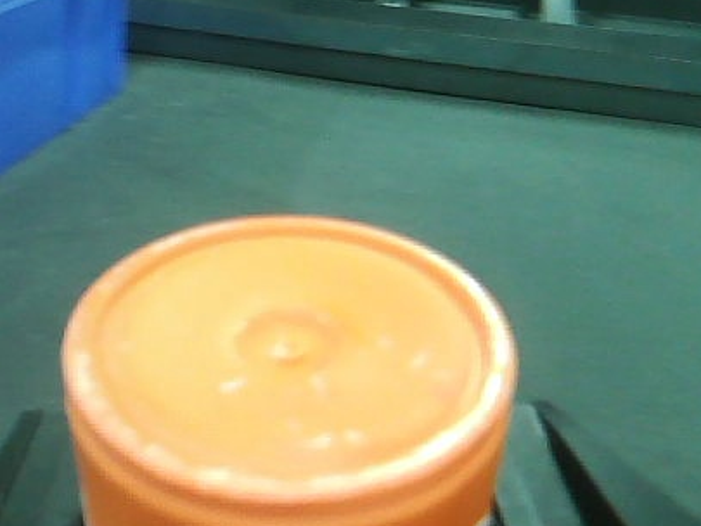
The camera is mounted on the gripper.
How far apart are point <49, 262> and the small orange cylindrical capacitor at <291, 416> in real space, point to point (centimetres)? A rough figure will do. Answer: 63 cm
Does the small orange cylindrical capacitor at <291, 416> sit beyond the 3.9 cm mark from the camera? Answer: Yep
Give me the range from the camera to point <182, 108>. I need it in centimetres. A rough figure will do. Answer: 101 cm
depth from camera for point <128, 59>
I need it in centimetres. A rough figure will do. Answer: 117 cm
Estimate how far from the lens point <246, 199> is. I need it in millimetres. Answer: 811 mm
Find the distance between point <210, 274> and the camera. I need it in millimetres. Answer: 102 mm
